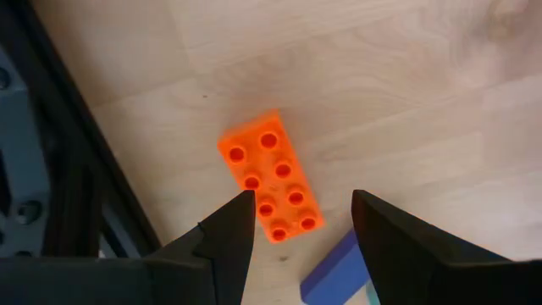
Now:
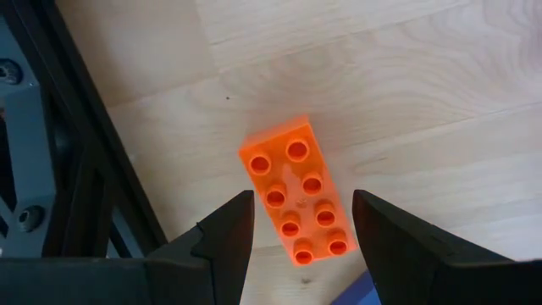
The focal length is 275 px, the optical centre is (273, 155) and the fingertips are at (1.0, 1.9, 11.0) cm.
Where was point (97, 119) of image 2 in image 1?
[83, 119]
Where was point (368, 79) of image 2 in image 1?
[328, 76]
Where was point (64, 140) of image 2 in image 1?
[53, 139]
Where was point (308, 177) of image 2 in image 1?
[279, 164]
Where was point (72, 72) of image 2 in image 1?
[54, 74]
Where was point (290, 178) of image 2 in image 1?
[264, 165]
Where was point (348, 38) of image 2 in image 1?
[310, 41]
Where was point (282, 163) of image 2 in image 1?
[256, 152]
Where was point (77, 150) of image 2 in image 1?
[66, 149]
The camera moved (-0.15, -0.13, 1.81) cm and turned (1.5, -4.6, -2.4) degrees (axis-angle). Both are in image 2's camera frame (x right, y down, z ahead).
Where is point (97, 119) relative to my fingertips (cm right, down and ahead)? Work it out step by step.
Match in image 1: (83, 119)
Lens distortion: small
With the camera's turn undone = (83, 119) rotated by (-1.5, 4.6, 2.4) degrees = (116, 121)
Disparity in x = 116 − 97 = 19 px
Pixels from centre = 116 − 273 = -157 px
Depth = (focal length × move right − pixels from centre × move ahead) / disparity = (275 × (-0.15) − (-157) × 1.81) / 19 = (-41.25 − (-284.17)) / 19 = 242.92 / 19 = 12.8 cm
Right of the camera = (x − centre x) × depth / focal length = (97 − 273) × 12.8 / 275 = -8.2 cm
Down from the camera = (y − centre y) × depth / focal length = (119 − 155) × 12.8 / 275 = -1.7 cm
Offset = (right, down, depth) − fingertips = (-8.2, -1.7, 12.8) − (1.0, 1.9, 11.0) = (-9.2, -3.6, 1.8) cm
Between the fingers? no
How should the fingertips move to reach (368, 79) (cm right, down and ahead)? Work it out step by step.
Match in image 1: (328, 76)
Lens distortion: small
With the camera's turn undone = (328, 76) rotated by (-1.5, 4.6, 2.4) degrees = (354, 85)
Disparity in x = 354 − 368 = -14 px
Pixels from centre = 354 − 273 = 81 px
Depth = (focal length × move right − pixels from centre × move ahead) / disparity = (275 × (-0.15) − 81 × 1.81) / (-14) = (-41.25 − 146.61) / (-14) = -187.86 / (-14) = 13.4 cm
Right of the camera = (x − centre x) × depth / focal length = (368 − 273) × 13.4 / 275 = 4.6 cm
Down from the camera = (y − centre y) × depth / focal length = (79 − 155) × 13.4 / 275 = -3.7 cm
Offset = (right, down, depth) − fingertips = (4.6, -3.7, 13.4) − (1.0, 1.9, 11.0) = (3.6, -5.6, 2.4) cm
Between the fingers? no
